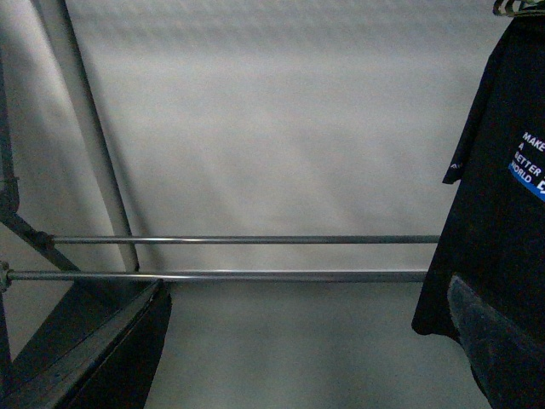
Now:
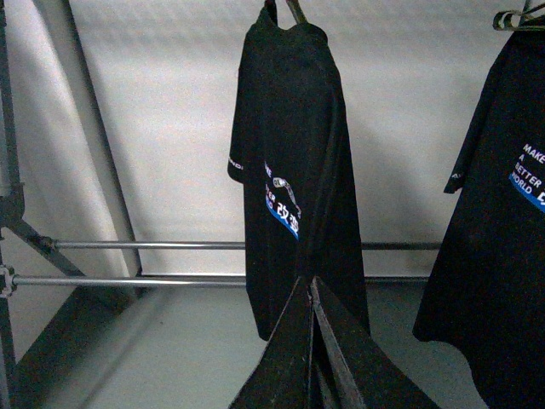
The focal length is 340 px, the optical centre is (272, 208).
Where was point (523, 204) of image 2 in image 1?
[522, 193]
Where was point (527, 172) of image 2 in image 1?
[527, 161]
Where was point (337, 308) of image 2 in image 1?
on the gripper
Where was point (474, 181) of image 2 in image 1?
[473, 171]
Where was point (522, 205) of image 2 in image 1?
[521, 194]
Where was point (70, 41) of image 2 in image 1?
[64, 34]
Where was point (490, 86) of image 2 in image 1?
[489, 74]
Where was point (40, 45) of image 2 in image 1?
[33, 38]
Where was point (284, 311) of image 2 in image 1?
on the gripper
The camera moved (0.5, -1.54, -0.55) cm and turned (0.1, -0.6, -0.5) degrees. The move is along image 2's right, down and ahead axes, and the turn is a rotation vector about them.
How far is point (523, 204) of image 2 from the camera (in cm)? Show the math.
Same point in image 1: (522, 193)
Lens distortion: small
Corrected for the turn = (522, 193) rotated by (-0.1, 0.6, 0.5) degrees = (528, 196)
Shift in y = 196 - 204 = -8 px, too small to triangulate
Depth by eye ≈ 61.1 cm
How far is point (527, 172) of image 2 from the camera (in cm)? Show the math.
Same point in image 1: (527, 161)
Lens distortion: small
Corrected for the turn = (527, 161) rotated by (-0.1, 0.6, 0.5) degrees = (533, 163)
Shift in y = 163 - 172 = -9 px, too small to triangulate
Depth by eye ≈ 58.9 cm
